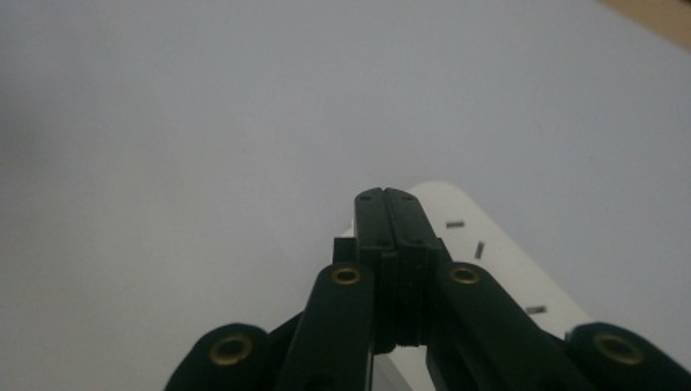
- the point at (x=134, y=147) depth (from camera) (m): 0.203
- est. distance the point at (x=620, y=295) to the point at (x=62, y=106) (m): 0.323
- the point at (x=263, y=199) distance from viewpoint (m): 0.186
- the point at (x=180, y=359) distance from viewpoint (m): 0.147
